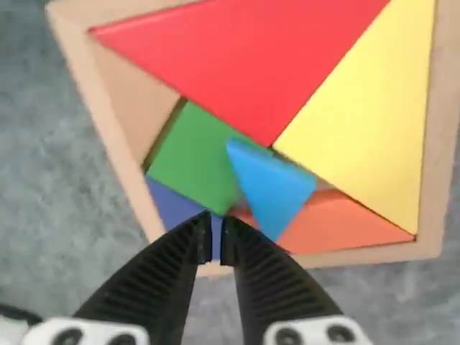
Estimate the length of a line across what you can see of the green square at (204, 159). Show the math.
Actual size ≈ 3.3 cm
Endpoints: (162, 135), (237, 178)
Size in pixels = √((237 − 162)² + (178 − 135)²) = 86 px
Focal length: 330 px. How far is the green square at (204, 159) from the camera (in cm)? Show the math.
Depth = focal length × actual size ÷ size in pixels = 330 × 3.3 ÷ 86 = 12.7 cm
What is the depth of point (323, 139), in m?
0.11
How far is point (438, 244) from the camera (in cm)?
13.8
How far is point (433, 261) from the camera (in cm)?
15.1
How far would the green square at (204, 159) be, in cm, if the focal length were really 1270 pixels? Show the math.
Depth = focal length × actual size ÷ size in pixels = 1270 × 3.3 ÷ 86 = 48.7 cm
